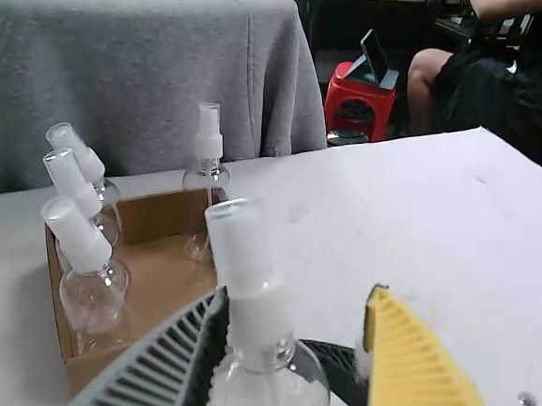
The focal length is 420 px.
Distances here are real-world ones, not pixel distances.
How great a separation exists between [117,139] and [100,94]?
60 mm

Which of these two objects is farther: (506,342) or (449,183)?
(449,183)

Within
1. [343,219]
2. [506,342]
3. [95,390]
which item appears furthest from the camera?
[343,219]

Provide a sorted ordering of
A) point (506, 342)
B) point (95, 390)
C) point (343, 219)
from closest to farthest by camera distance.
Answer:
1. point (95, 390)
2. point (506, 342)
3. point (343, 219)

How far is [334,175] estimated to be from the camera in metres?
0.561

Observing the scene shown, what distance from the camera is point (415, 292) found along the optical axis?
41.9cm

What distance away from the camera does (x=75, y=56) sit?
440 mm

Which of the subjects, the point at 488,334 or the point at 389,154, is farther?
the point at 389,154

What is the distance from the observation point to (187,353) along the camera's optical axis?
95 mm

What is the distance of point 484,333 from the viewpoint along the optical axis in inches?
15.27

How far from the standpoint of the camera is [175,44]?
0.472m

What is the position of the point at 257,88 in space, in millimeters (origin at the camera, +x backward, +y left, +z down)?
(-558, 17, -149)

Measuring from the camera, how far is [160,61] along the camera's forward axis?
47.7 centimetres

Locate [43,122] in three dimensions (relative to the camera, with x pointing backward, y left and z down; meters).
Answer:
(-0.466, 0.250, -0.088)

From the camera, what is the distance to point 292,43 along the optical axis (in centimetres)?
54.8

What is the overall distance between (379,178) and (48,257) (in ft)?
1.304

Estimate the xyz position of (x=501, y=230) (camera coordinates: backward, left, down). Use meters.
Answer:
(-0.502, -0.268, 0.032)

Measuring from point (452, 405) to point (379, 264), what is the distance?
37.5 cm

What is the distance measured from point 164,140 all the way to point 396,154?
319 mm

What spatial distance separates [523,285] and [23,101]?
55.4cm

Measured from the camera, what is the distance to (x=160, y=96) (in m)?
0.504

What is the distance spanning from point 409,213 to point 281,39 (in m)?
0.266
